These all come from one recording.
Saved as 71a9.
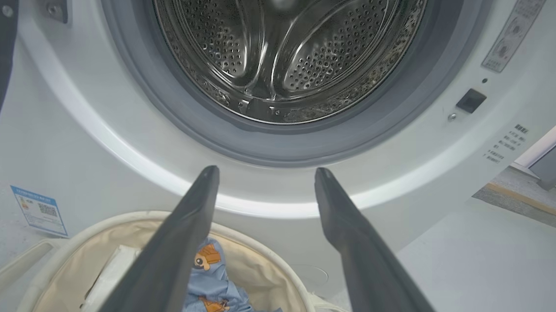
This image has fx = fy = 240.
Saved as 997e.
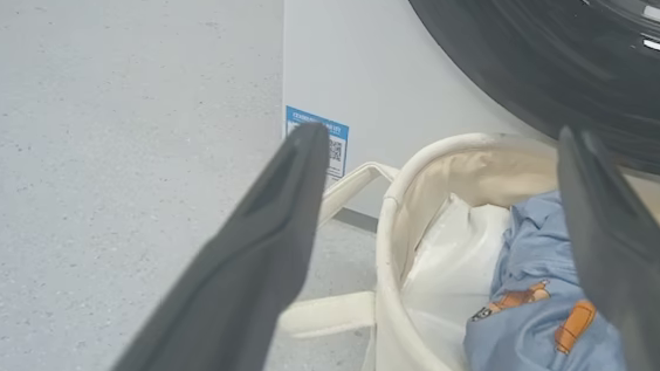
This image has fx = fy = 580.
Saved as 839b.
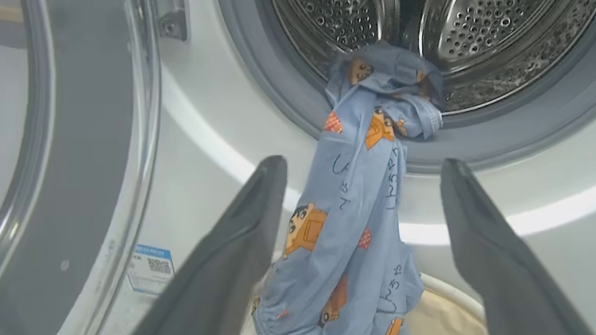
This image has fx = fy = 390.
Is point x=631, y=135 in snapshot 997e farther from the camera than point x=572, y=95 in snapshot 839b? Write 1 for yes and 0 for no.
1
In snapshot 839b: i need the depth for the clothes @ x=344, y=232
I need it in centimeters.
around 32.4 cm
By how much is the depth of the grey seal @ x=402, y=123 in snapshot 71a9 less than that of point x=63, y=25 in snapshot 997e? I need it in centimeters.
59.3 cm
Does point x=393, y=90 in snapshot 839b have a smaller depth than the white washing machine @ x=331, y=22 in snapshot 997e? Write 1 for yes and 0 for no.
1
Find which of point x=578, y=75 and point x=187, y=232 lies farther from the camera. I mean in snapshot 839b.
point x=187, y=232
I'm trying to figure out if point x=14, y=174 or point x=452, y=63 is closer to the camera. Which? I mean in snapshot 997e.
point x=452, y=63
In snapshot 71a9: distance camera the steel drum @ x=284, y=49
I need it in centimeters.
around 48.6 cm
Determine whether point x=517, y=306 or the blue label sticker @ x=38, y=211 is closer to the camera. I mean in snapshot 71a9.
the blue label sticker @ x=38, y=211
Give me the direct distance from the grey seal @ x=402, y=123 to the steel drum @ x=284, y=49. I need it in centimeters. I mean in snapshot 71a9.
around 31.9 cm
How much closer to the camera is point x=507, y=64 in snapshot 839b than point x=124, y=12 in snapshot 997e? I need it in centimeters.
35.5 cm
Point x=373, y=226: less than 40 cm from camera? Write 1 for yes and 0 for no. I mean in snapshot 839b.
1
